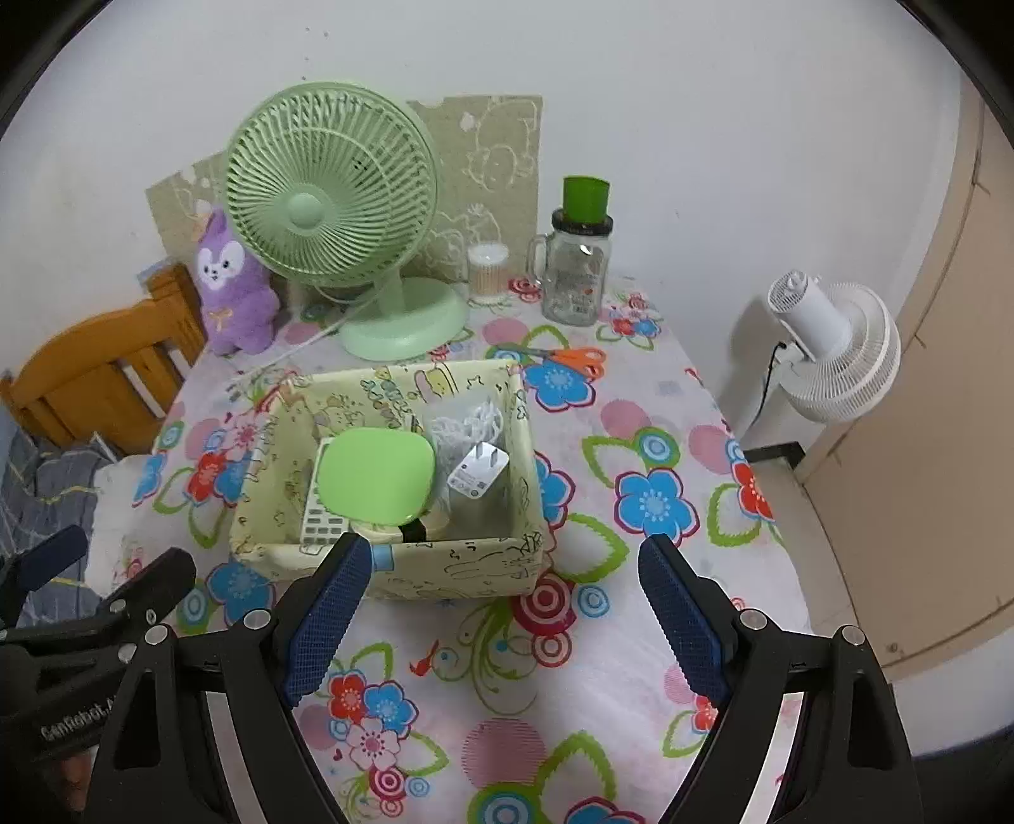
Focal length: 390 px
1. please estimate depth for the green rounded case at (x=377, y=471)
10.8 in
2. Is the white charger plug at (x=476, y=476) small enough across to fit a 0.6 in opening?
no
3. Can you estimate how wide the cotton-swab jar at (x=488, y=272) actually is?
2.0 in
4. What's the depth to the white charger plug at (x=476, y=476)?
10.7 in
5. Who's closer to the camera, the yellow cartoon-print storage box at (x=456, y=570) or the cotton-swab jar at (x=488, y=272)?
the yellow cartoon-print storage box
